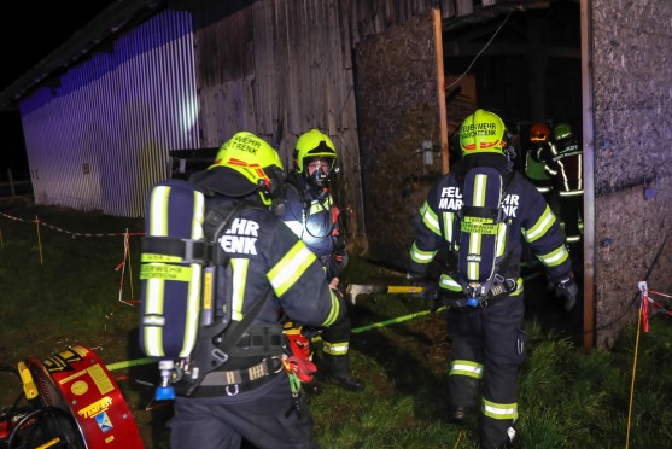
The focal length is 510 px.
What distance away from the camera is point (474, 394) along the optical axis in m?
3.77

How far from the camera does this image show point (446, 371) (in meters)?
5.02

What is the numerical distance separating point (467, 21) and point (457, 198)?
429cm

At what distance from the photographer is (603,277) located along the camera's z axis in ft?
15.7

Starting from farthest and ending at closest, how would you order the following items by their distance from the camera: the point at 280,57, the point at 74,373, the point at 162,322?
the point at 280,57
the point at 74,373
the point at 162,322

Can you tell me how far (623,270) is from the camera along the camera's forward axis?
502 cm

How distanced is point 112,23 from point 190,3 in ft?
7.57

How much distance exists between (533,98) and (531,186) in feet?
30.7

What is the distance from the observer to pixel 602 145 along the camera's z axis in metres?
4.62

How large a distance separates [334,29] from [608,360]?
21.4 ft

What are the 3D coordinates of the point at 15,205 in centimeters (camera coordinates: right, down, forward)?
(-1599, -94, 2522)

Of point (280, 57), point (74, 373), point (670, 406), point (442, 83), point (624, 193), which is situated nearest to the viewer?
point (74, 373)

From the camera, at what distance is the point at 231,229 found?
243 centimetres

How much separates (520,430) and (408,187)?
14.3 feet

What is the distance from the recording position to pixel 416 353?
5.49m

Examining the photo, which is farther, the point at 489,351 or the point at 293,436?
the point at 489,351

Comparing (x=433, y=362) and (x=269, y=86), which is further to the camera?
(x=269, y=86)

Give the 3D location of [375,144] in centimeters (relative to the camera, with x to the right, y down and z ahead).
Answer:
(64, -129, 813)

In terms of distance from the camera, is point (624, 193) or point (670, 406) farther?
point (624, 193)

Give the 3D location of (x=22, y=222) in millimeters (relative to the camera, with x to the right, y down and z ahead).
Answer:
(-11014, -68, 17782)

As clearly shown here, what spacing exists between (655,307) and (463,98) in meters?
7.07

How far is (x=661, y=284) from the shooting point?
572 centimetres

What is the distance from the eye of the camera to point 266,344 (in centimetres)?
253
